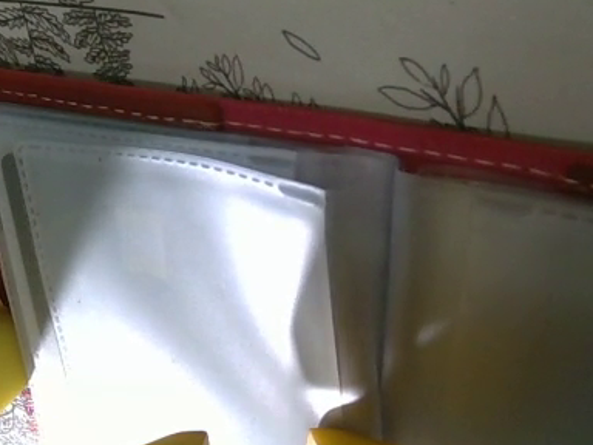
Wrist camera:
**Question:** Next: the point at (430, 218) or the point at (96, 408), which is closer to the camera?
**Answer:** The point at (430, 218).

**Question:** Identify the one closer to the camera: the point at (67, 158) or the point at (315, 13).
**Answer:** The point at (315, 13).

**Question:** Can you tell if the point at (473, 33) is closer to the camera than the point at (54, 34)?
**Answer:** Yes.

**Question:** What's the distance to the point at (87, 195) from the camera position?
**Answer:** 9.6 centimetres.

